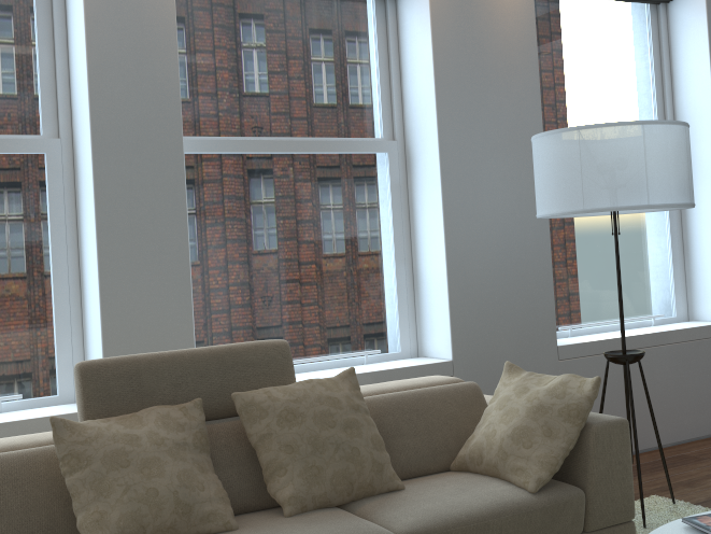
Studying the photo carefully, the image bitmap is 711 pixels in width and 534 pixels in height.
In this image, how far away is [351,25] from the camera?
16.6 ft

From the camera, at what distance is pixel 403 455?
3635 mm

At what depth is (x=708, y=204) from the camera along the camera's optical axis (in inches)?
234

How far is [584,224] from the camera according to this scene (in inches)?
227

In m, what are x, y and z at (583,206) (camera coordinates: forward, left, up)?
(3.96, -0.96, 0.25)

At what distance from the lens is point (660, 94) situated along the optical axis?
613 centimetres

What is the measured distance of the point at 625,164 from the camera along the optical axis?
3.89 m

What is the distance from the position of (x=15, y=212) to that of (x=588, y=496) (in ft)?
8.73

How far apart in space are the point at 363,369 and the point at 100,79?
1.84 metres

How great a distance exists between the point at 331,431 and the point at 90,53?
1.91m

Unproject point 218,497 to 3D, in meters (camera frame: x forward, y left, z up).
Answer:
(3.14, 0.44, -0.74)

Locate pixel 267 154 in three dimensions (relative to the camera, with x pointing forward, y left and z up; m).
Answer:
(4.77, 0.44, 0.56)

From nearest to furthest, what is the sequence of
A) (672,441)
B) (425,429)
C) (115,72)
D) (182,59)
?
(425,429) → (115,72) → (182,59) → (672,441)

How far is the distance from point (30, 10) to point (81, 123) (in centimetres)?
60

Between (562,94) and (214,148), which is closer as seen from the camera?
(214,148)

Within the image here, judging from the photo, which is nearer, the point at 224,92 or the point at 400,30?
the point at 224,92

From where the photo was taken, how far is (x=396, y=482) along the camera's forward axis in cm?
344

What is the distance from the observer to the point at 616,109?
5954 millimetres

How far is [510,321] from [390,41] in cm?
164

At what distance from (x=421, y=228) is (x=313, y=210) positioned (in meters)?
0.60

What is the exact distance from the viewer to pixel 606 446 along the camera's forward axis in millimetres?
3423

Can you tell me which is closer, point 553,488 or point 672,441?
point 553,488

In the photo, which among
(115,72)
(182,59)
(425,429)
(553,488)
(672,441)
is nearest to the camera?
(553,488)
